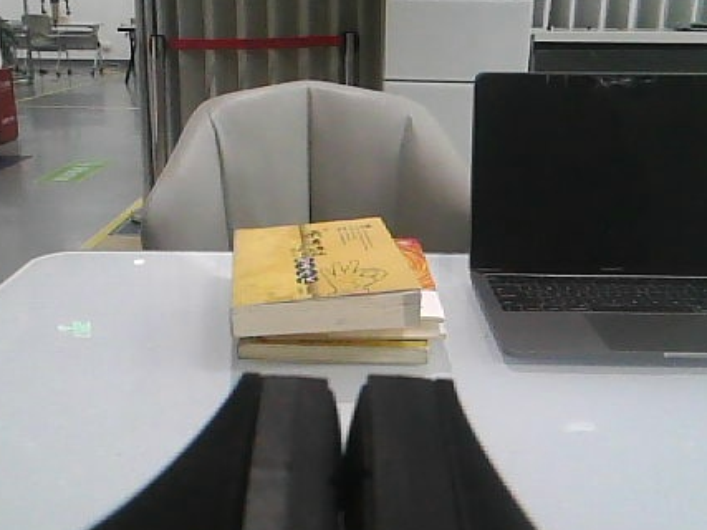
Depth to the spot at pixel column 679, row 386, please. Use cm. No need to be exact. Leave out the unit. 61
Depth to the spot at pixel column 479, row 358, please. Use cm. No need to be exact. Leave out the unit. 66
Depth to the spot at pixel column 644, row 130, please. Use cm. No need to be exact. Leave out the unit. 82
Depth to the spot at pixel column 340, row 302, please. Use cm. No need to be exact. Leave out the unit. 61
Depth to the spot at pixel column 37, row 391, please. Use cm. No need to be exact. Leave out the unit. 60
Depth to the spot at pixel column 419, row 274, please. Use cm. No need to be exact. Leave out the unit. 74
